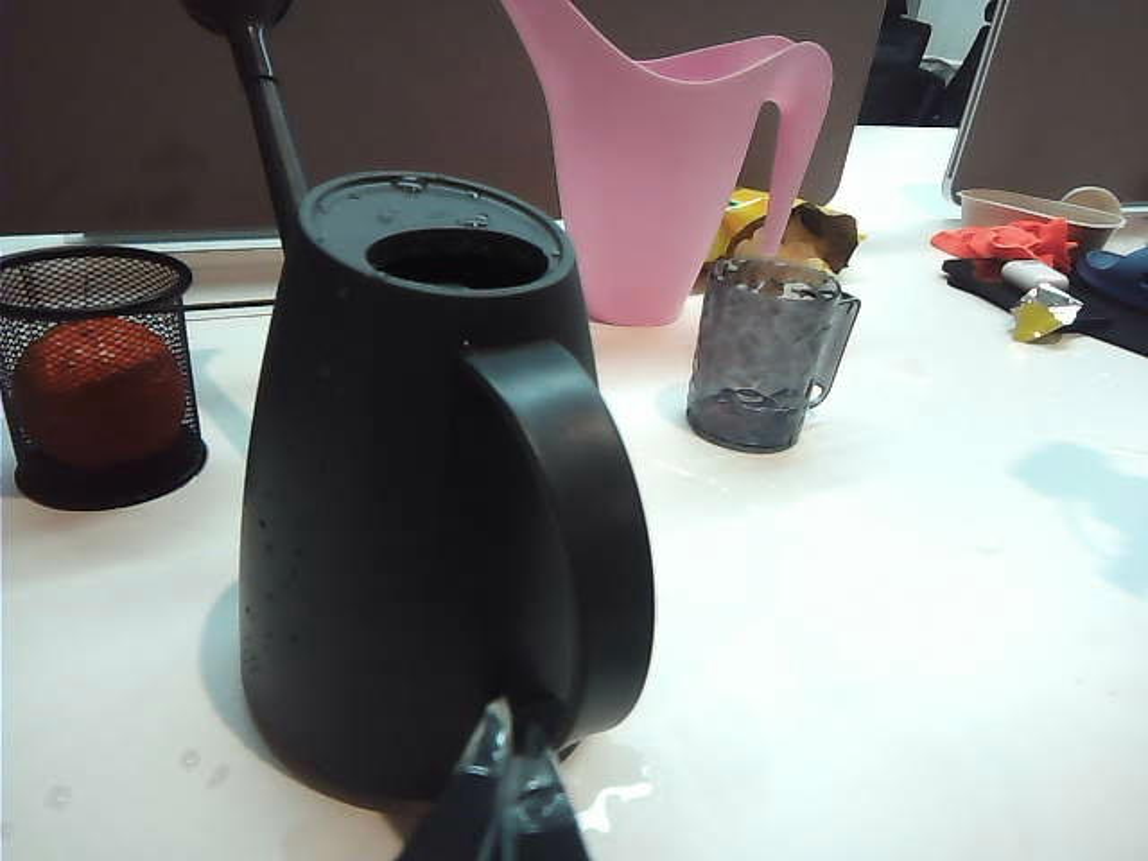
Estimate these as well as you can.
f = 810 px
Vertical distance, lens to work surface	23.7 centimeters.
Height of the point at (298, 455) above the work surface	11.3 centimeters.
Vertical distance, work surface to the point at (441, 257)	15.9 centimeters.
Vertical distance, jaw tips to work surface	15.7 centimeters.
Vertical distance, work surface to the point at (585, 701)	8.5 centimeters.
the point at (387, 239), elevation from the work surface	16.6 centimeters.
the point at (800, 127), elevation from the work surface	15.2 centimeters.
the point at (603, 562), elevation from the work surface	11.9 centimeters.
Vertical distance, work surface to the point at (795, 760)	0.0 centimeters.
